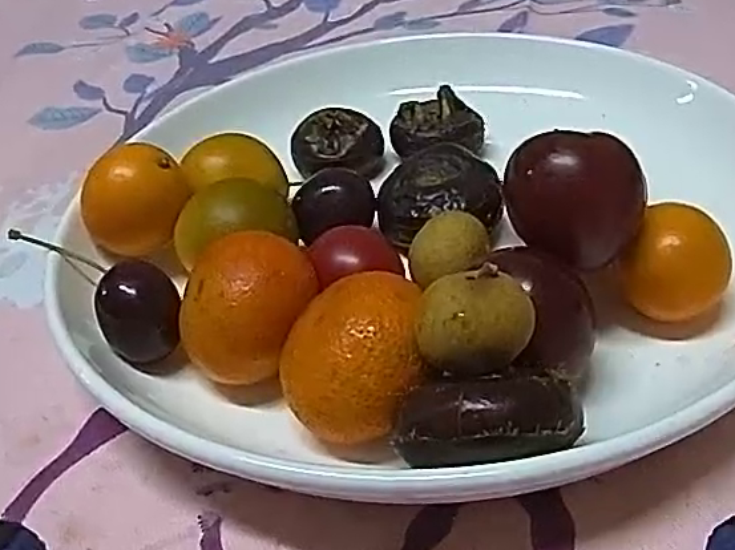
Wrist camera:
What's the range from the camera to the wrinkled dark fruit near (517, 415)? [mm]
About 166 millimetres from the camera.
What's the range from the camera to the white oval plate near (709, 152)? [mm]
About 287 millimetres from the camera.
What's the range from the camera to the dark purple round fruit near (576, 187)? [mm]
About 207 millimetres from the camera.
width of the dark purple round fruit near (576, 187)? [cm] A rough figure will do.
About 4 centimetres, judging by the image.
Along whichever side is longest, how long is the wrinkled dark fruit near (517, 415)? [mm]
41 millimetres.
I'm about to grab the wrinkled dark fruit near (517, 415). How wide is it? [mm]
That'd be about 18 millimetres.
